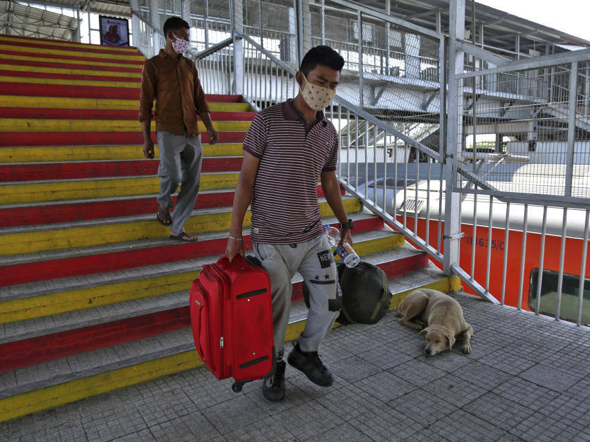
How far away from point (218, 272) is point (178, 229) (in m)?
1.84

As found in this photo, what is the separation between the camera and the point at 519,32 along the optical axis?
69.0 feet

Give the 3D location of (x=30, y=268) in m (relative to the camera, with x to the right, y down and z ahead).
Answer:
(-2.02, 0.37, 3.41)

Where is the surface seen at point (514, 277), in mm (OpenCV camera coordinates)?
(2841, 730, 5693)

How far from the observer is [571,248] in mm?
5246

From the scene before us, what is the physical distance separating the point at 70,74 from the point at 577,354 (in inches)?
322

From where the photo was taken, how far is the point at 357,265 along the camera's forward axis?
2814 mm

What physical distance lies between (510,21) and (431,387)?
21.1 meters

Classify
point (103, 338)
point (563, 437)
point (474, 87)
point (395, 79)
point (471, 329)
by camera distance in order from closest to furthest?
point (563, 437) → point (103, 338) → point (471, 329) → point (474, 87) → point (395, 79)

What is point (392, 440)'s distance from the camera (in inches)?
94.0

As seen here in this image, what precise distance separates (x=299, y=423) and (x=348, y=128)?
3.77 metres

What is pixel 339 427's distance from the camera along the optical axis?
8.21 ft

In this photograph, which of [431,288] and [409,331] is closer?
[409,331]

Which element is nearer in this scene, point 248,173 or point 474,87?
point 248,173

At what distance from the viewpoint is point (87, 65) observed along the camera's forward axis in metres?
8.50

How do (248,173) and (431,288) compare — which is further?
(431,288)

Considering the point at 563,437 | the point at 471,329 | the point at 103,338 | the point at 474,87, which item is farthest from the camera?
the point at 474,87

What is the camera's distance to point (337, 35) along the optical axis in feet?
22.7

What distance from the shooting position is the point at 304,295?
9.29ft

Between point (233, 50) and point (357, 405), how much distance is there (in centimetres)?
649

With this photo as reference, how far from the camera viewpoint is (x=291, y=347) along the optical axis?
3.53m

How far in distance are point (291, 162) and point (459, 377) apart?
6.38 feet

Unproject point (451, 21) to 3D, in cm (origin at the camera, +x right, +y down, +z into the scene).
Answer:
(164, -209, 462)
